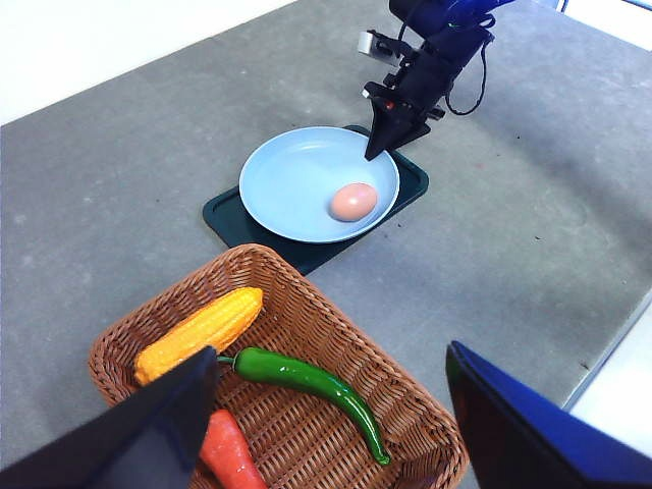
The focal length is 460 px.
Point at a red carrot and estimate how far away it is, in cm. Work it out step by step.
Pixel: (229, 452)
Opposite edges: (207, 465), (247, 447)
Apparent size = sqrt((247 - 207)**2 + (465 - 447)**2) = 44 px
Real size ~ 3.4 cm
Depth = focal length * real size / apparent size = 460 * 3.4 / 44 = 35.5 cm
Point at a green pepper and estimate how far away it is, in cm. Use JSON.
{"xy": [317, 380], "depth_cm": 41.8}
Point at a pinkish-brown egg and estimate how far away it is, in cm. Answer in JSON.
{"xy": [354, 200], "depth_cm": 55.6}
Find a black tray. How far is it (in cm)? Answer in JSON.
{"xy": [229, 218], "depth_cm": 58.3}
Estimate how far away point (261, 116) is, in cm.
71.2
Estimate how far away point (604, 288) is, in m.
0.53
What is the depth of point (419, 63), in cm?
54.9
